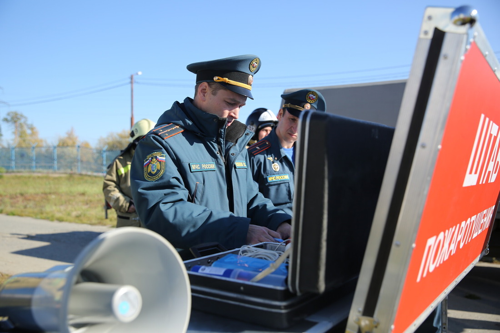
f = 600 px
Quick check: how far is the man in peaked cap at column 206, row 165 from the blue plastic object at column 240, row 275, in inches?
25.8 inches.

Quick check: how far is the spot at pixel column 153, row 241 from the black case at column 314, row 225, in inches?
17.0 inches.

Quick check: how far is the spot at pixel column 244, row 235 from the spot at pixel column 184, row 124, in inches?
20.2 inches.

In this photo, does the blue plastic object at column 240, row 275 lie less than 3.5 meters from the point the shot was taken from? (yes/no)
Yes.

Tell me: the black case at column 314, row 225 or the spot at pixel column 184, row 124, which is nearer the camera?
The black case at column 314, row 225.

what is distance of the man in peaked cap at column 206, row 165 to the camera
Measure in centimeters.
228.9 centimeters.

